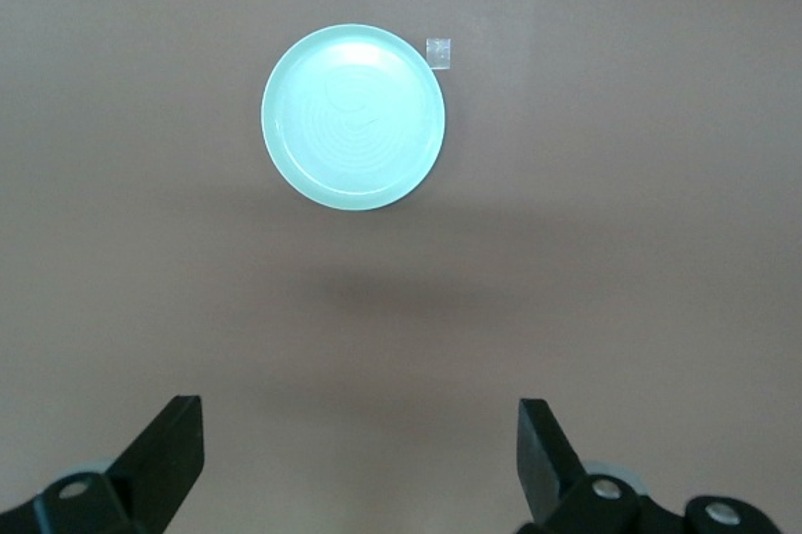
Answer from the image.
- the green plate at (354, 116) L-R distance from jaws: 3.4cm to the left
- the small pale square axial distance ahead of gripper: 38.9cm
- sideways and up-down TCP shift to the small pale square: 5.2cm to the right, 18.6cm up
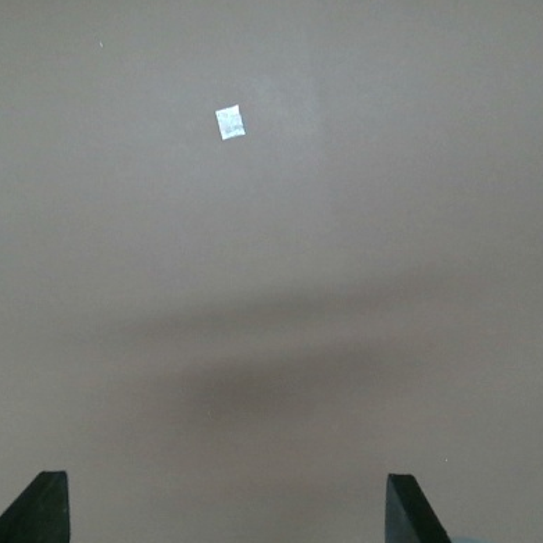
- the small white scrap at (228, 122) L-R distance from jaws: 2.5cm to the left
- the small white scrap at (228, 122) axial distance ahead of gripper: 40.2cm
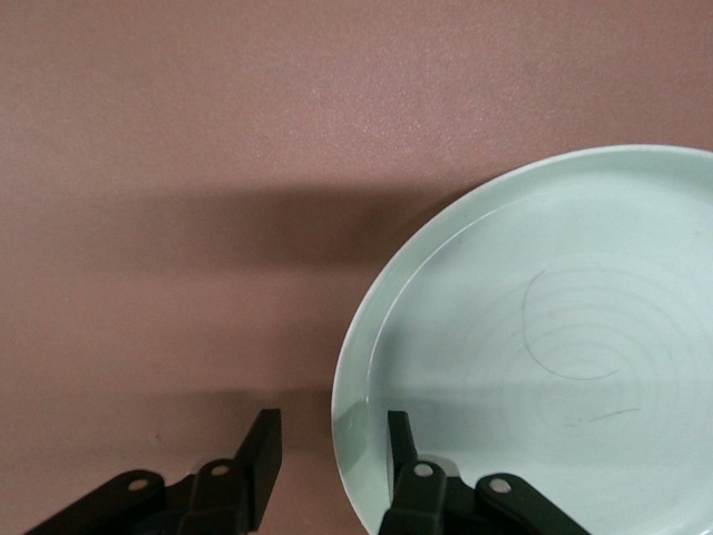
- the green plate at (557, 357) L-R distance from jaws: 8.1cm to the right
